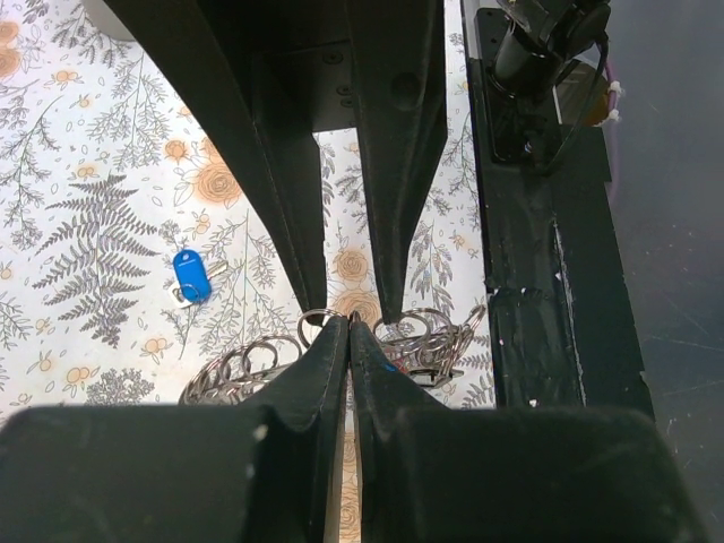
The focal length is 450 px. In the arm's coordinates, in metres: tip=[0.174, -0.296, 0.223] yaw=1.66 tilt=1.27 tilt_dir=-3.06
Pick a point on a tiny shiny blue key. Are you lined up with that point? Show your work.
Tiny shiny blue key: pixel (195, 283)
Going straight down, the gripper lands at: (338, 402)
Offset right in the image ≈ -0.118 m
Offset up in the image ≈ 0.089 m
Image right, in the arm's axes = (cos(yaw), sin(yaw)) = (cos(1.66), sin(1.66)) = (-0.089, 0.996)
Image up, in the arm's axes = (-sin(yaw), cos(yaw)) = (-0.996, -0.089)
Move = offset right × image right + offset up × image up = -0.118 × (-0.089, 0.996) + 0.089 × (-0.996, -0.089) = (-0.078, -0.125) m
New position = tip + move = (0.174, -0.296) + (-0.078, -0.125) = (0.096, -0.421) m
Distance to move = √((-0.078)² + (-0.125)²) = 0.147 m
Lined up (within 0.02 m)? 0.147 ≥ 0.02, so no
